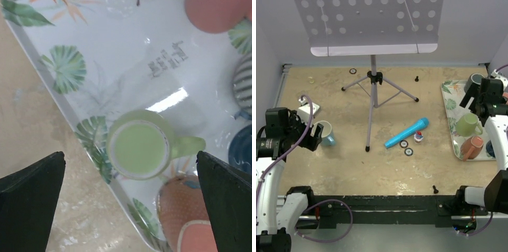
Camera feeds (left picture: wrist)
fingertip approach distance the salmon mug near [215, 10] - 19.5 centimetres.
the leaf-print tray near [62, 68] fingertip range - 22.9 centimetres.
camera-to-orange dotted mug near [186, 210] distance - 23.0 centimetres.
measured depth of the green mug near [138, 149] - 21.3 centimetres.
